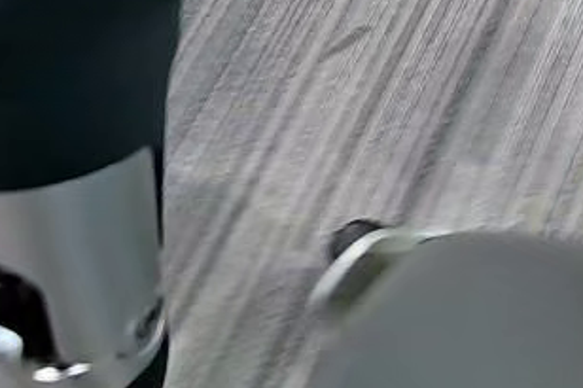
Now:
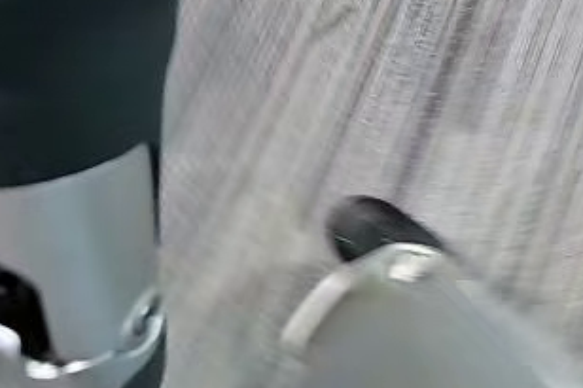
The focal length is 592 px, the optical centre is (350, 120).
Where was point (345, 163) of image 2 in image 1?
[351, 185]
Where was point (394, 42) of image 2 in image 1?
[407, 66]
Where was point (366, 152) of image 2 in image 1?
[373, 175]
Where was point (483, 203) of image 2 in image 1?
hidden
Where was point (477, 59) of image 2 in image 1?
[493, 91]
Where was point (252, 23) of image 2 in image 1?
[269, 38]
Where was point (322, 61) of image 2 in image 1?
[335, 81]
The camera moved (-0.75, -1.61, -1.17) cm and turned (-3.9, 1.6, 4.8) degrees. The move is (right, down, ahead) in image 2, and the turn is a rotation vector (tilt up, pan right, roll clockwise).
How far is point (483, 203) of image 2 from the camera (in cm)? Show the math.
In image 1: hidden, so can't triangulate
Depth by eye ~ 50.6 cm
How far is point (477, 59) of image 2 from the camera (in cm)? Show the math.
In image 1: (493, 91)
Lens distortion: small
Without the rotation = (493, 91) rotated by (3.9, -1.6, -4.8) degrees = (472, 40)
Disparity in y = 40 - 59 = -19 px
Pixels from centre = 40 - 120 = -80 px
Depth = (focal length * move down - pixels from centre * move ahead) / disparity = (592 * (-1.61) - (-80) * (-1.17)) / (-19) = (-953.12 - 93.6) / (-19) = -1046.72 / (-19) = 55.1 cm
